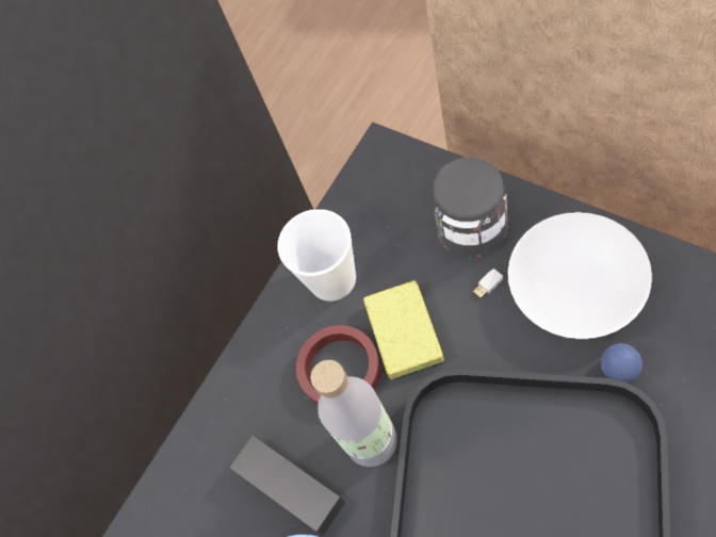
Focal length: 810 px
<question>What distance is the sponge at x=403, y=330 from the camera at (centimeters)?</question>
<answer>94.0 centimeters</answer>
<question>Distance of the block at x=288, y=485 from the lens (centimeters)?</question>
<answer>87.7 centimeters</answer>
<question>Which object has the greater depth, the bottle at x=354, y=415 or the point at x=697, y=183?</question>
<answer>the point at x=697, y=183</answer>
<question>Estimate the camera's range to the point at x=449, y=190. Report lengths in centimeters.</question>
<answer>92.3 centimeters</answer>
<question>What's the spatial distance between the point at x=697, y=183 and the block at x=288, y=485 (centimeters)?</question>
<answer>72.2 centimeters</answer>
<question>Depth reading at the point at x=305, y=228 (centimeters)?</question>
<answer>96.3 centimeters</answer>
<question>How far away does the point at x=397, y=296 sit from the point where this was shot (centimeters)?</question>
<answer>96.0 centimeters</answer>
